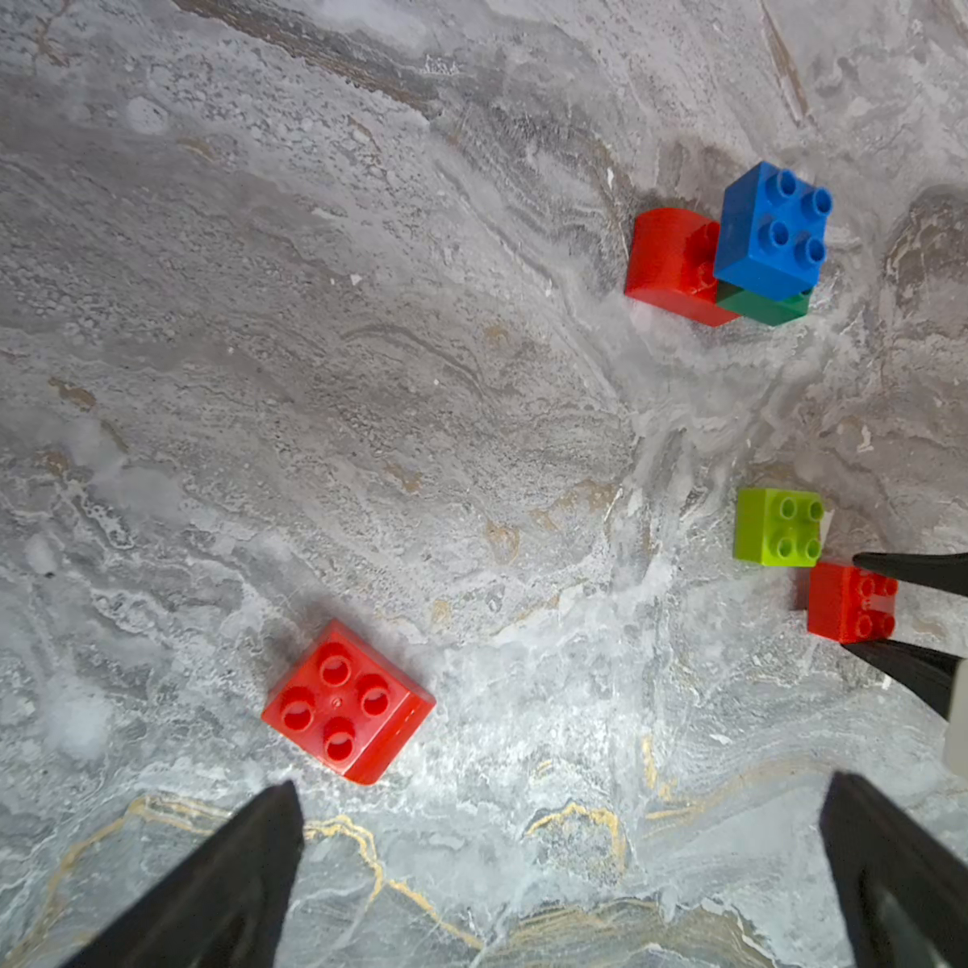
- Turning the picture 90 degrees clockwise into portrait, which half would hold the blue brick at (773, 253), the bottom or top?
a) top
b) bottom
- b) bottom
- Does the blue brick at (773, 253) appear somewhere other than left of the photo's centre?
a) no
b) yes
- b) yes
